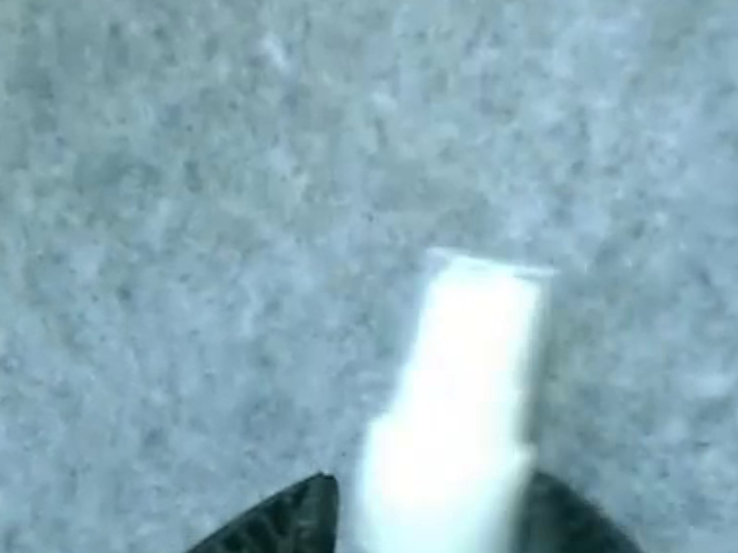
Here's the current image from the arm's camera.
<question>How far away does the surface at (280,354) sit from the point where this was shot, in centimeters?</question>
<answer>13.7 centimeters</answer>
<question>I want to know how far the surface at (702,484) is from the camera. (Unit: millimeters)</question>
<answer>115 millimeters</answer>
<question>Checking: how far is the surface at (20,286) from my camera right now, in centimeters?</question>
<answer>15.5 centimeters</answer>
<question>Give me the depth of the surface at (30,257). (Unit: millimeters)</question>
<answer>154 millimeters</answer>
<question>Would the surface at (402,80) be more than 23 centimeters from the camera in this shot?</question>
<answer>no</answer>
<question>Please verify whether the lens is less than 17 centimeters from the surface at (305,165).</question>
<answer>yes</answer>
